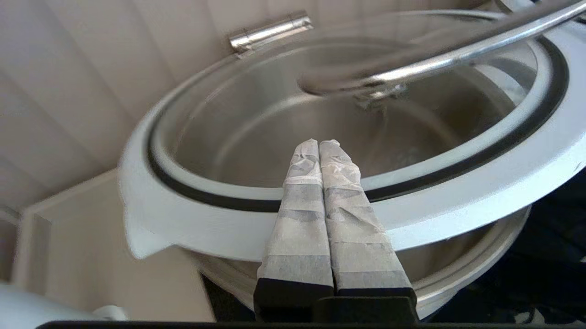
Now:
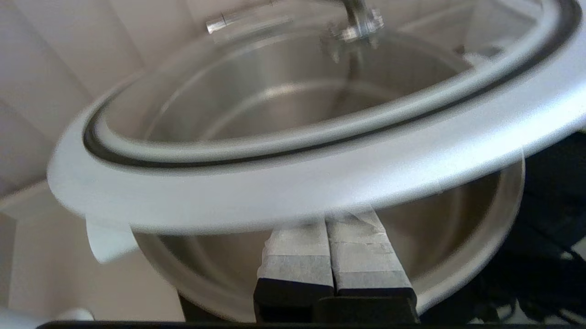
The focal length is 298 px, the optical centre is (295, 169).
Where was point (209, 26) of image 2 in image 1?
[233, 41]
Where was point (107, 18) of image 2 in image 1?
[141, 35]
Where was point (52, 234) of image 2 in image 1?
[85, 236]
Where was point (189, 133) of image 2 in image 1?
[216, 140]
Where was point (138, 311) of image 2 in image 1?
[167, 309]
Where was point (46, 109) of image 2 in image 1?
[81, 119]
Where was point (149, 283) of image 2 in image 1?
[176, 282]
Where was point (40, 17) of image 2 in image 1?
[83, 35]
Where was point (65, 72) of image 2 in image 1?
[101, 85]
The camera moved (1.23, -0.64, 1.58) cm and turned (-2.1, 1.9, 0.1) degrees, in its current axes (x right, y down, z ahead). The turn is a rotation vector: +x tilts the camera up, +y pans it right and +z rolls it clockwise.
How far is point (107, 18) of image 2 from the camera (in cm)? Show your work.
Match in image 1: (141, 35)
Lens distortion: small
With the camera's turn undone = (141, 35) rotated by (2.1, -1.9, -0.1) degrees = (125, 19)
Parallax in x = 125 - 107 = 18 px
Pixels from centre = 125 - 295 = -170 px
Depth = (focal length × move right - pixels from centre × move ahead) / parallax = (298 × 1.23 - (-170) × 1.58) / 18 = (366.54 - (-268.6)) / 18 = 635.14 / 18 = 35.3 cm
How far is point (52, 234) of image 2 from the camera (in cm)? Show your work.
Match in image 1: (85, 236)
Lens distortion: small
With the camera's turn undone = (85, 236) rotated by (2.1, -1.9, -0.1) degrees = (72, 226)
Parallax in x = 72 - 52 = 20 px
Pixels from centre = 72 - 295 = -223 px
Depth = (focal length × move right - pixels from centre × move ahead) / parallax = (298 × 1.23 - (-223) × 1.58) / 20 = (366.54 - (-352.34)) / 20 = 718.88 / 20 = 35.9 cm
